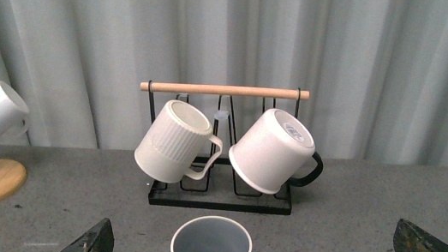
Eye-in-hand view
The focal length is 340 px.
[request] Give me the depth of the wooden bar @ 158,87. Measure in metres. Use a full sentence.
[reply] The camera is separated from the wooden bar @ 158,87 by 0.514 m.
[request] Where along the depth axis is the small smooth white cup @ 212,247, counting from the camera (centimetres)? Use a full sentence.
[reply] Along the camera's viewing axis, the small smooth white cup @ 212,247 is 40.1 cm out.
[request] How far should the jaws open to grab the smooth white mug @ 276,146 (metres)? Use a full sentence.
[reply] The width across the smooth white mug @ 276,146 works out to 0.111 m.
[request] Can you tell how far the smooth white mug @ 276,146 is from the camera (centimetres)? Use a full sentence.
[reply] The depth of the smooth white mug @ 276,146 is 43.6 cm.
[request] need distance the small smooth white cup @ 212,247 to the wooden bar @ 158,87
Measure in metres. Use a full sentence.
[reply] The Euclidean distance from the small smooth white cup @ 212,247 to the wooden bar @ 158,87 measures 0.252 m.
